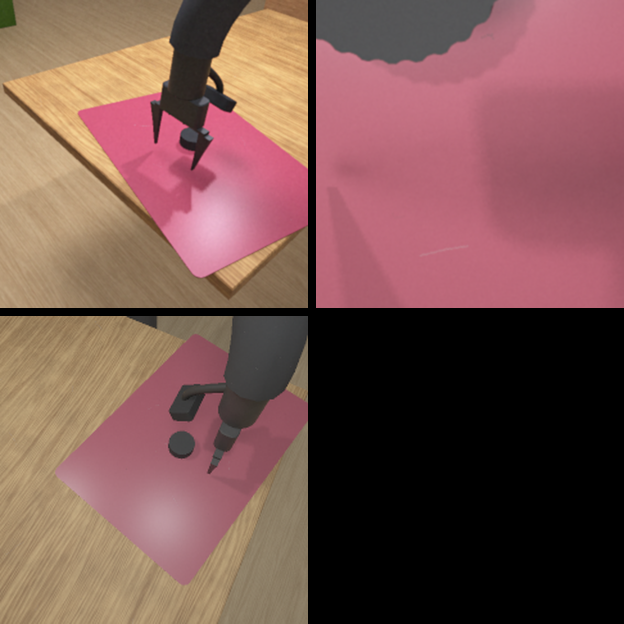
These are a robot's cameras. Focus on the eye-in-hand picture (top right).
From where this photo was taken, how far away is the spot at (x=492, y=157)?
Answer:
4.8 in
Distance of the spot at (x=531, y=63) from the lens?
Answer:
4.1 in
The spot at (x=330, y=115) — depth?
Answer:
4.8 in
